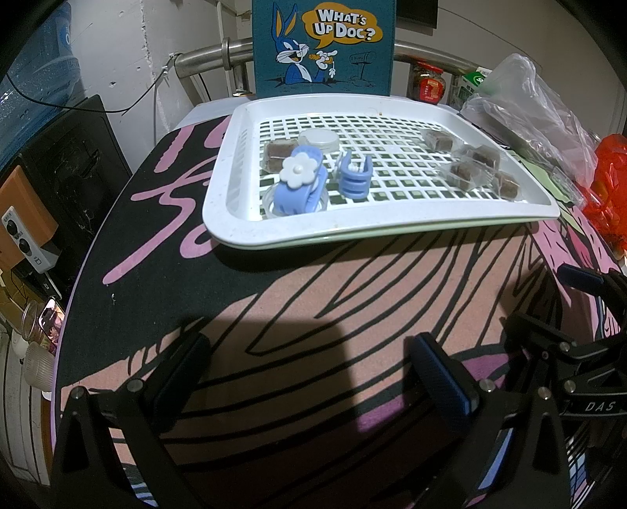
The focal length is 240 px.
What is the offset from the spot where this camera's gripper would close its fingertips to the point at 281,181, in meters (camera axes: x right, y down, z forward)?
(-0.016, -0.082, 0.000)

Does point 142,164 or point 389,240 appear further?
point 142,164

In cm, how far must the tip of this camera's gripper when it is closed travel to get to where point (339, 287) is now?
2.8

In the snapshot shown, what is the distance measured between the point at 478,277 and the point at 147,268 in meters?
0.23

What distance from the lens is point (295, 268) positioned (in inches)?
5.55

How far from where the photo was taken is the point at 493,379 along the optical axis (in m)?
0.09

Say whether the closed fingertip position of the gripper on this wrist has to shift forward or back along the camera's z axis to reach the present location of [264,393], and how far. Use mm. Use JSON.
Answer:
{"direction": "back", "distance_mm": 32}

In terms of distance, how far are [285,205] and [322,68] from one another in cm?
37.7

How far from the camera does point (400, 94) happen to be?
45.1 cm

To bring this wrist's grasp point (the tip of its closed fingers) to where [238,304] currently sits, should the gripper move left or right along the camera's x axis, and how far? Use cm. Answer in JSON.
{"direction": "left", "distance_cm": 3.9}

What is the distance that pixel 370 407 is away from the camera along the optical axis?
94 mm

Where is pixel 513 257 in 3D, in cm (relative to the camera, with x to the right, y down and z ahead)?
(16.6, -0.6, 14.5)

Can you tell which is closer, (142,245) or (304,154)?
(304,154)

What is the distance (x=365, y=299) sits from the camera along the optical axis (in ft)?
0.42

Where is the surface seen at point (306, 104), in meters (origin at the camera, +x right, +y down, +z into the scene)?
(-0.005, -0.207, 0.262)

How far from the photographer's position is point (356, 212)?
114mm

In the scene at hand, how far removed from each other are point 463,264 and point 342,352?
10.4cm

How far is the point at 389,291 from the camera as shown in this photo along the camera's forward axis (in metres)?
0.13

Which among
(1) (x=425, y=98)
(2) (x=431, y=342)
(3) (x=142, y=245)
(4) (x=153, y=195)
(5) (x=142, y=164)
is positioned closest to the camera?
(2) (x=431, y=342)

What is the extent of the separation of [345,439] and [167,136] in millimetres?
413

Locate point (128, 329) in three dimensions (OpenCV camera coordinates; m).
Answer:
(-0.112, 0.040, 0.113)

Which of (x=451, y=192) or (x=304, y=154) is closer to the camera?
(x=304, y=154)

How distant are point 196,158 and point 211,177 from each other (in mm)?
123

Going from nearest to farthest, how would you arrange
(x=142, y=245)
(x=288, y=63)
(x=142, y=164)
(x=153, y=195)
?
(x=142, y=245), (x=153, y=195), (x=142, y=164), (x=288, y=63)

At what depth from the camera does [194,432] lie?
0.275ft

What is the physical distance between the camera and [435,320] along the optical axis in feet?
0.39

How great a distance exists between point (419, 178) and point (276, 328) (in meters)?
0.16
